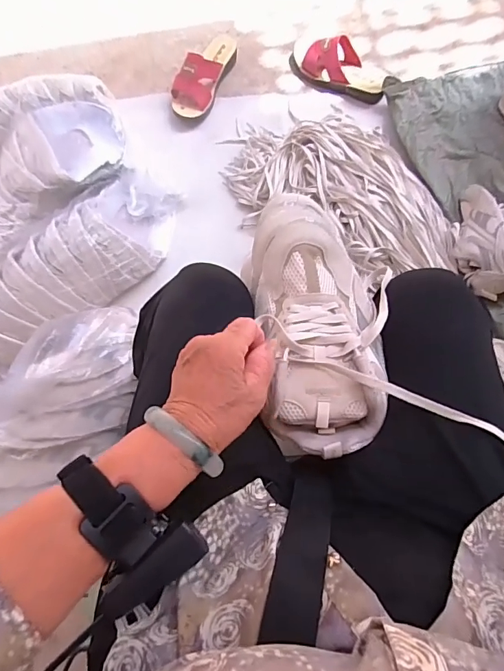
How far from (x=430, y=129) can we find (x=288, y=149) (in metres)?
0.321

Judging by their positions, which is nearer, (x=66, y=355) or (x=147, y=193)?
(x=66, y=355)

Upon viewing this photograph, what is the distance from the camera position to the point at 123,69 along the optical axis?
1007 mm

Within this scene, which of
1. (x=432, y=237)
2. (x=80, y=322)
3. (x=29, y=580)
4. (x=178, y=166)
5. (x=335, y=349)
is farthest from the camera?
(x=178, y=166)

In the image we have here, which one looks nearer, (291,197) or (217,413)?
(217,413)

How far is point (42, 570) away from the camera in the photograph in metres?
0.229

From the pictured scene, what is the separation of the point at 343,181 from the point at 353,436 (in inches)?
22.53

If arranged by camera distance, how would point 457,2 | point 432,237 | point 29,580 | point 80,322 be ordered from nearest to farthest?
point 29,580 < point 80,322 < point 432,237 < point 457,2

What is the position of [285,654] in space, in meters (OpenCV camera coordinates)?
(0.015, 0.145, 0.196)

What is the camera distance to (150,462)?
26.9 cm

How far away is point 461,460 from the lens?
0.355 m

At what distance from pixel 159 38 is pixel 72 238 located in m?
0.648

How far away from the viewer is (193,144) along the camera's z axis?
0.953m

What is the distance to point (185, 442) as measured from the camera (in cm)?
28.0

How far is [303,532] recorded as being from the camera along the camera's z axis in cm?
30.6

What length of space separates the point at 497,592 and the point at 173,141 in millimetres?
958

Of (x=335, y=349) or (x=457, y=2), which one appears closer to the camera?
(x=335, y=349)

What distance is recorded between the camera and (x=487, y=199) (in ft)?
2.575

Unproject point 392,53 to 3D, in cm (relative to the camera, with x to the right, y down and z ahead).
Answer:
(33.3, -67.1, 102.5)

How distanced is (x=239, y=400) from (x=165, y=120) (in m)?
0.860

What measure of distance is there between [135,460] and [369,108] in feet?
3.141

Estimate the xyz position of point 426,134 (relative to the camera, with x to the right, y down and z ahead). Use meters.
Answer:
(0.365, -0.419, 0.901)

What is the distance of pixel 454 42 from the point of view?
102.8cm
